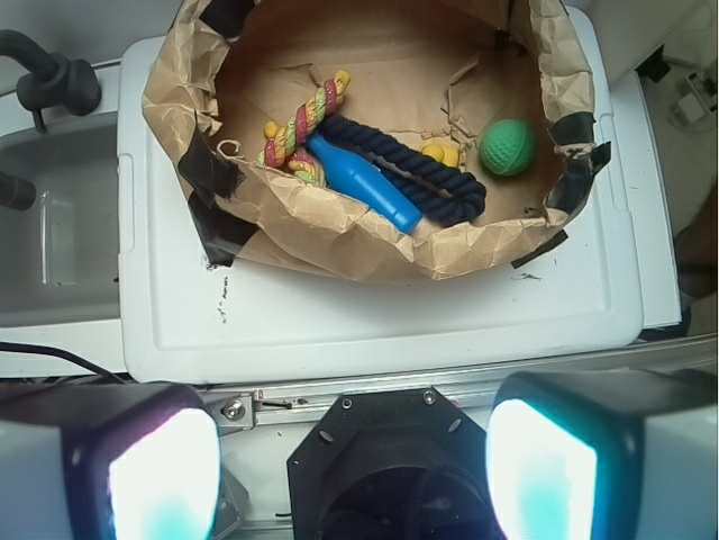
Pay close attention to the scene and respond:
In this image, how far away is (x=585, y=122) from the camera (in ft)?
0.619

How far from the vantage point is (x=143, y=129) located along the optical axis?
305 mm

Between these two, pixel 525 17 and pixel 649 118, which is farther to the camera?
pixel 649 118

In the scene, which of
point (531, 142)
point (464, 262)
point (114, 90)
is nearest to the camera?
point (464, 262)

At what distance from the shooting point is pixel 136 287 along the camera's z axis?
0.959ft

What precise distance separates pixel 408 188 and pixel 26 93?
13.03 inches

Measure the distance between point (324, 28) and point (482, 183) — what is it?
0.179m

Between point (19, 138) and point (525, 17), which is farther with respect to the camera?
point (19, 138)

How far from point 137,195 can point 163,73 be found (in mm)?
126

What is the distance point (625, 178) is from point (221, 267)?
337 mm

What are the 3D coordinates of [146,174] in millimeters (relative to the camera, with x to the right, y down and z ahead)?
(-162, -84, 301)

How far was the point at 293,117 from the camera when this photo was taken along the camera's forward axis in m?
0.269

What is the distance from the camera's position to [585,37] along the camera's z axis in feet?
0.980

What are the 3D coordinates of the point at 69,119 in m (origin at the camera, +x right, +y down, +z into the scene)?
(-0.248, -0.142, 0.316)

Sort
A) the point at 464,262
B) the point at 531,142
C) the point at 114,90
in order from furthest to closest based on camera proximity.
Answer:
the point at 114,90, the point at 531,142, the point at 464,262

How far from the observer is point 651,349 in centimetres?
27.8

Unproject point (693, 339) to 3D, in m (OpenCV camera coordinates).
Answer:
(0.296, 0.053, 0.282)

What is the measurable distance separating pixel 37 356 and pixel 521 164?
418 mm

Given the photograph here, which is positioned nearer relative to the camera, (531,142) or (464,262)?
(464,262)

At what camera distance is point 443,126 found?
30.0 centimetres

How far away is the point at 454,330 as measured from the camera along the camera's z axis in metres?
0.282

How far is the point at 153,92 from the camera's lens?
8.12 inches

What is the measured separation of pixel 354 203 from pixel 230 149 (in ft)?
0.225
